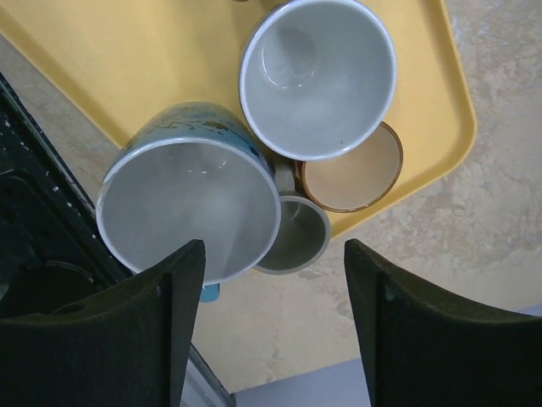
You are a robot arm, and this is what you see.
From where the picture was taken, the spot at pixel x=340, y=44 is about 167 millimeters away.
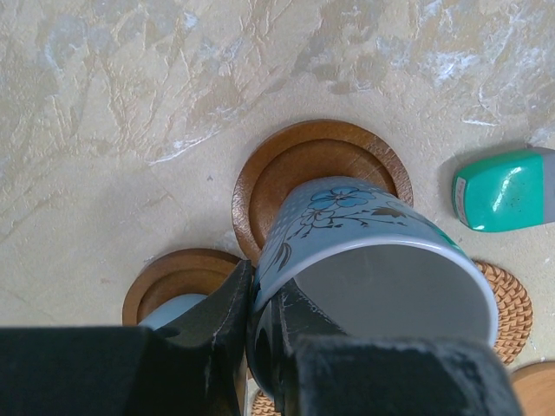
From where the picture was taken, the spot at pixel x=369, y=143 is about 191 millimeters away.
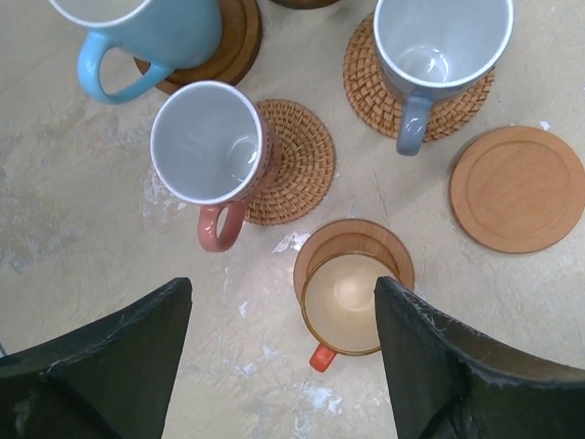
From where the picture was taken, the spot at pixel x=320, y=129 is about 301 millimeters away.
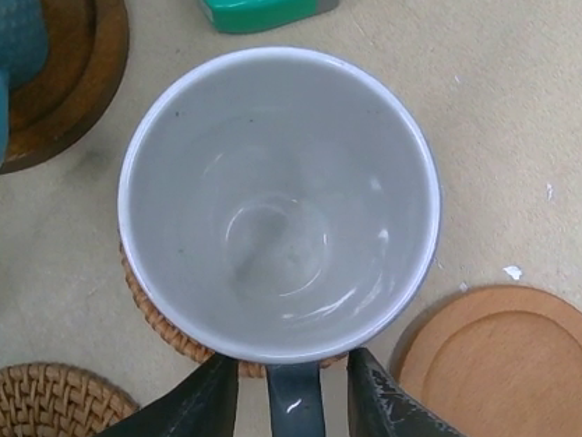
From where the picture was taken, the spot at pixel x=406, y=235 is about 125 millimeters away.
